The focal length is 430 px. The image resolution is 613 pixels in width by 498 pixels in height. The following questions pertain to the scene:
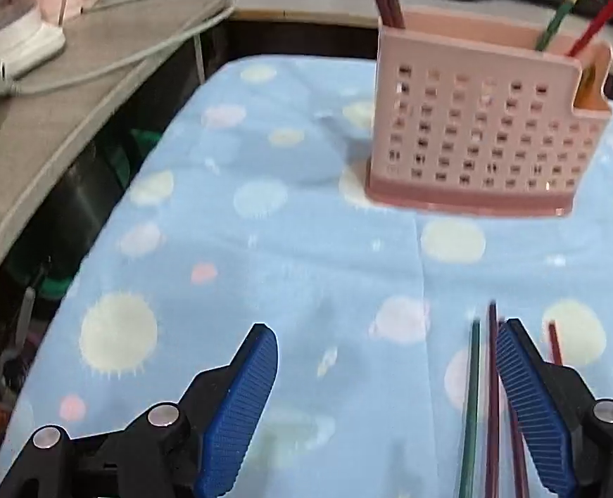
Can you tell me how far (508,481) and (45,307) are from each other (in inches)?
21.78

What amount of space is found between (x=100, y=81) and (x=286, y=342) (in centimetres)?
31.5

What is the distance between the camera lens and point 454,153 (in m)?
0.295

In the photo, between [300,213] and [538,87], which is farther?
[300,213]

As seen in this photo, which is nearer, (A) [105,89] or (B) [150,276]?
(B) [150,276]

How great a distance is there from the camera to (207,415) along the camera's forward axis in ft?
0.271

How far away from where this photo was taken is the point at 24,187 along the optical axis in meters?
0.283

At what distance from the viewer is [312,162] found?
37.9 centimetres

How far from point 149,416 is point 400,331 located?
0.213m

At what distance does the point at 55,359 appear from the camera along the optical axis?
0.264 meters

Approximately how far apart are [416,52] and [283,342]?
0.201 meters

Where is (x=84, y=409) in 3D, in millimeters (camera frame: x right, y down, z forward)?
(-148, 105, 242)

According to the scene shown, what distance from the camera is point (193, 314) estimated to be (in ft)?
0.939

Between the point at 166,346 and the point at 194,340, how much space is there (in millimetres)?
20

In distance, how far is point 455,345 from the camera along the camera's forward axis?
0.854ft

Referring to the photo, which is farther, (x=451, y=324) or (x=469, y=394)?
(x=451, y=324)

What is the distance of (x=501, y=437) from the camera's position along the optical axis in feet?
0.715

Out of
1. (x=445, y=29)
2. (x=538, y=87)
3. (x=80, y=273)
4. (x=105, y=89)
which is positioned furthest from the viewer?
(x=105, y=89)

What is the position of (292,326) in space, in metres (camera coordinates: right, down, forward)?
(-0.010, 0.050, 0.278)

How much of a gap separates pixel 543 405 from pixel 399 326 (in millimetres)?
196

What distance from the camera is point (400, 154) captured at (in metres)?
0.309

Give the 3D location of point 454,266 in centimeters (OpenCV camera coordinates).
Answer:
(10.6, 1.3, 30.0)

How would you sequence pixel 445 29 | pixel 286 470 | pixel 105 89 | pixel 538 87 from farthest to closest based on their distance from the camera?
pixel 105 89 → pixel 445 29 → pixel 538 87 → pixel 286 470
